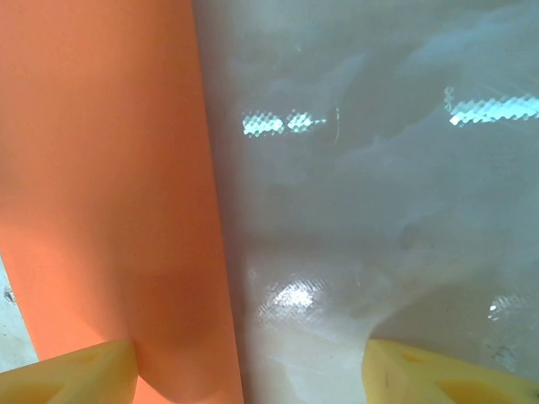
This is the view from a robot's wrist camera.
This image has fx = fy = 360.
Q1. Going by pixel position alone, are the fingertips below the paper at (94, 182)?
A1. yes

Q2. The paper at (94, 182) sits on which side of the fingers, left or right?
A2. left

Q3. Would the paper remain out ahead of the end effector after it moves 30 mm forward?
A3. no

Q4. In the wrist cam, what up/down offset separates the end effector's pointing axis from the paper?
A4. up by 42 mm

